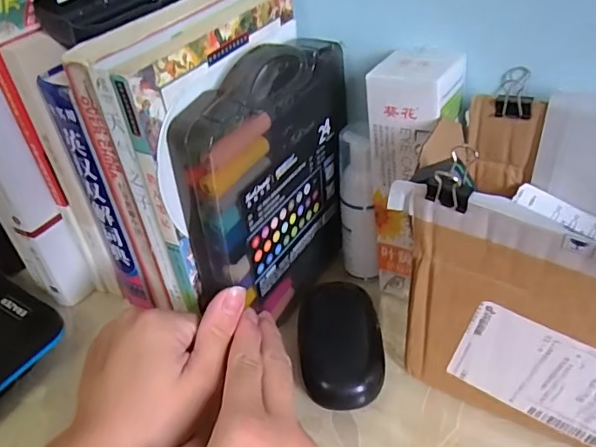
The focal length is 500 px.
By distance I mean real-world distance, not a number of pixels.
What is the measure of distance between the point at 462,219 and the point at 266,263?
0.137 metres

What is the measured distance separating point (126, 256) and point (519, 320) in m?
0.260

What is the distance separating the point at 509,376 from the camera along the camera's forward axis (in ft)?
0.923

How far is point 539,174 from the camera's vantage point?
1.005ft

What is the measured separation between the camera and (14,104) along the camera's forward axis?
1.035 feet

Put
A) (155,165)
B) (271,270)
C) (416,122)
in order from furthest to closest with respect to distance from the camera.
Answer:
(271,270)
(416,122)
(155,165)

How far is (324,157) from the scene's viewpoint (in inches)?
13.99

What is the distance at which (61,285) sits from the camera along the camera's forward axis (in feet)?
1.312

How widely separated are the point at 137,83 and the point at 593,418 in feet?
0.957

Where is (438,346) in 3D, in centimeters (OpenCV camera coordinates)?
(8.5, 7.4, 30.2)

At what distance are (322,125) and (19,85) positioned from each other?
19.3 centimetres

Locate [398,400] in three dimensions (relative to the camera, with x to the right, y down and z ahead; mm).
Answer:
(64, 114, 322)

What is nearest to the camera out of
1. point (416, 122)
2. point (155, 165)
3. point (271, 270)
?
point (155, 165)

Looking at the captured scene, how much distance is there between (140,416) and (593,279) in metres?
0.233

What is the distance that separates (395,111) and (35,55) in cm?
21.8

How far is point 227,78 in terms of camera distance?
287 mm

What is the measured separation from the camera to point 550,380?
26.7 cm

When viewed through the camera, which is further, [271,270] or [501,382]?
[271,270]

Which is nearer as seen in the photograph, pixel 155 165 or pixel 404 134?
pixel 155 165

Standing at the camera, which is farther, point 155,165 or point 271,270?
point 271,270

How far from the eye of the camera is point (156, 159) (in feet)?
0.855

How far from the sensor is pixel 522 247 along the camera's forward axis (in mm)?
221

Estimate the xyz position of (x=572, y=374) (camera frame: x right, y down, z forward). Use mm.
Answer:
(139, 77, 256)
